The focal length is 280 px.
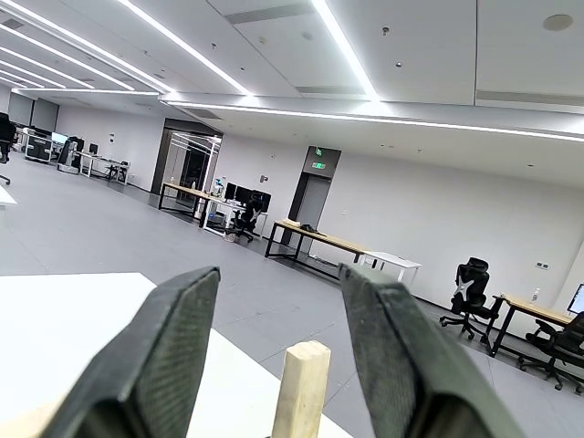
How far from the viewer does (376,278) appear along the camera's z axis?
0.075 m

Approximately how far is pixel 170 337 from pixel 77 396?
1.9 centimetres

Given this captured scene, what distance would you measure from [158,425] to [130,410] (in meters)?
0.011

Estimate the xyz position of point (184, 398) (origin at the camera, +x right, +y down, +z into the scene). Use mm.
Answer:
(-26, 39, 71)

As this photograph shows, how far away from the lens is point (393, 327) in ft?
0.198

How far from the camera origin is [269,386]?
0.469 m

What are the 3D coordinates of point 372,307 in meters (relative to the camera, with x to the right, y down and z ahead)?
(0.021, 0.016, 0.069)

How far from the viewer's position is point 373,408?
0.070 meters

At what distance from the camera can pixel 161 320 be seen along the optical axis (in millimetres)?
64

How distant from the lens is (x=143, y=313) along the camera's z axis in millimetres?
68

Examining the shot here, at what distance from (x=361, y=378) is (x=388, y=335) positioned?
2.3cm

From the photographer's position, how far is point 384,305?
0.213 feet

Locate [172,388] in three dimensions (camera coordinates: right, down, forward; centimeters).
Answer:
(-2.6, 3.3, 6.5)

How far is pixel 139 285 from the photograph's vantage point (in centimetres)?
67.3

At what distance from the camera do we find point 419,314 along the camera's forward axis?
0.063m
